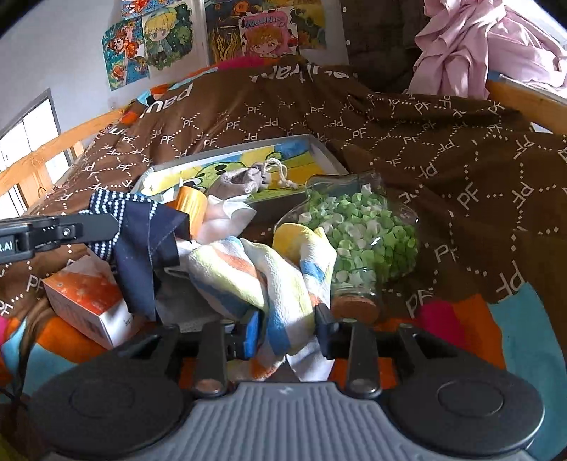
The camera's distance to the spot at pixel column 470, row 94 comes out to 34.7 cm.
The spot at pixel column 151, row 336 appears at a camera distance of 7.5 cm.
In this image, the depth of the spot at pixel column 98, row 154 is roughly 54.6 cm.
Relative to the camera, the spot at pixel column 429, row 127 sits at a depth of 40.4 cm.
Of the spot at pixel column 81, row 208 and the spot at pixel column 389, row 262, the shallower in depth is the spot at pixel column 389, row 262.
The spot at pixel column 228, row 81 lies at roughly 65.3 cm from the camera.
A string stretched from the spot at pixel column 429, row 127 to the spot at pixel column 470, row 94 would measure 11.9 cm.
